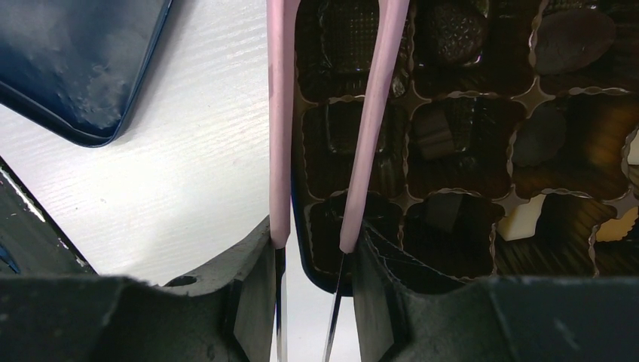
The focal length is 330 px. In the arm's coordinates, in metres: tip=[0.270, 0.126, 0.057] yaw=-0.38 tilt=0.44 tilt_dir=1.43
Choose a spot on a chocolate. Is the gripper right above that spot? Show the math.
Chocolate: pixel (539, 141)
Going straight down, the gripper lands at: (314, 218)
Error right in the image ≈ 0.102 m
Error up in the image ≈ 0.033 m
Image right, in the arm's axes = (cos(yaw), sin(yaw)) = (cos(-0.38), sin(-0.38)) = (0.929, -0.371)
Image up, in the arm's axes = (-sin(yaw), cos(yaw)) = (0.371, 0.929)
Move = error right × image right + error up × image up = 0.102 × (0.929, -0.371) + 0.033 × (0.371, 0.929) = (0.107, -0.007) m
New position = tip + move = (0.270, 0.126) + (0.107, -0.007) = (0.377, 0.119) m
Length of the move = √(0.107² + (-0.007)²) = 0.107 m
Lined up (within 0.02 m)? 0.107 ≥ 0.02, so no
